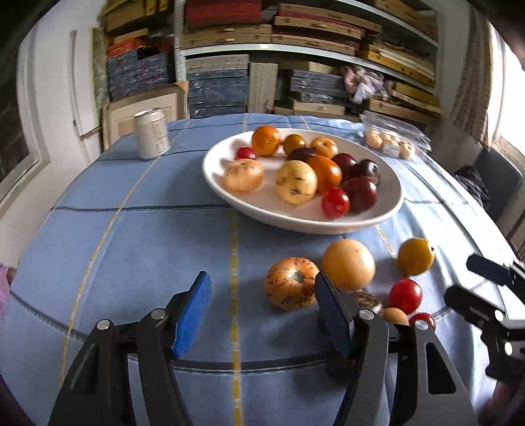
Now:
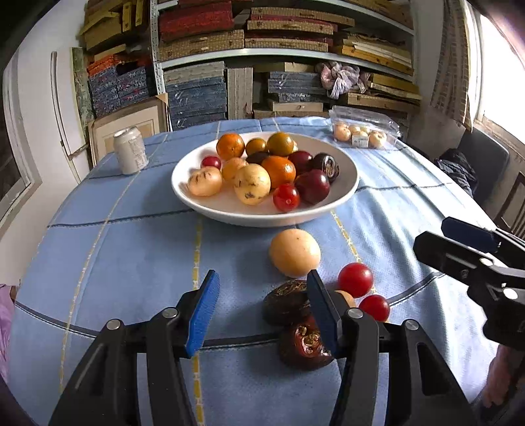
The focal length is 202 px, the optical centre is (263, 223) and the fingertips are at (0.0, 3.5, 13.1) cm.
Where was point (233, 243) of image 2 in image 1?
[275, 248]
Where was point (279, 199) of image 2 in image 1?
[328, 203]
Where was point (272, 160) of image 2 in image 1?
[318, 159]
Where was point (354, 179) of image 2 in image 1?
[399, 190]
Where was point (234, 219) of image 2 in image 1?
[277, 220]
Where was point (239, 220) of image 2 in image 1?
[283, 222]
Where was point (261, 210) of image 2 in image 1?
[303, 214]
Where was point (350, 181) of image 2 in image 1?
[395, 191]
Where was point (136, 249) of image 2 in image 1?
[156, 245]
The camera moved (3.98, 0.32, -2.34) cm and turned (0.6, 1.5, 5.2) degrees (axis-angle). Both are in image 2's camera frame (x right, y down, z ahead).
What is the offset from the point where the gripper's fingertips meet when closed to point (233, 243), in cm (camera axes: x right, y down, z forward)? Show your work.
In image 1: (275, 248)
Lens distortion: small
With the camera's turn undone = (275, 248) rotated by (-0.6, -1.5, -5.2) degrees = (272, 249)
Shift in x = 272 - 233 = 39 px
Pixels from centre = 272 - 263 = 9 px
Depth = (focal length × move right - pixels from centre × move ahead) / shift = (202 × 3.98 - 9 × (-2.34)) / 39 = (803.96 - (-21.06)) / 39 = 825.02 / 39 = 21.2 cm
Right of the camera = (x - centre x) × depth / focal length = (233 - 263) × 21.2 / 202 = -3.1 cm
Down from the camera = (y - centre y) × depth / focal length = (243 - 223) × 21.2 / 202 = 2.1 cm
Offset = (right, down, depth) - fingertips = (-3.1, 2.1, 21.2) - (0.0, 3.5, 13.1) = (-3.1, -1.4, 8.1) cm
If I closed now, would that point be between the fingertips? no
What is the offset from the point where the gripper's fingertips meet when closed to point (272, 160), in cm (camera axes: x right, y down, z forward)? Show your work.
In image 1: (318, 159)
Lens distortion: too large to triangulate
Estimated depth ≈ 23.8 cm
Right of the camera ≈ 1.1 cm
Down from the camera ≈ -7.6 cm
Offset = (right, down, depth) - fingertips = (1.1, -7.6, 23.8) - (0.0, 3.5, 13.1) = (1.1, -11.1, 10.7) cm
If I closed now, would that point be between the fingertips? no
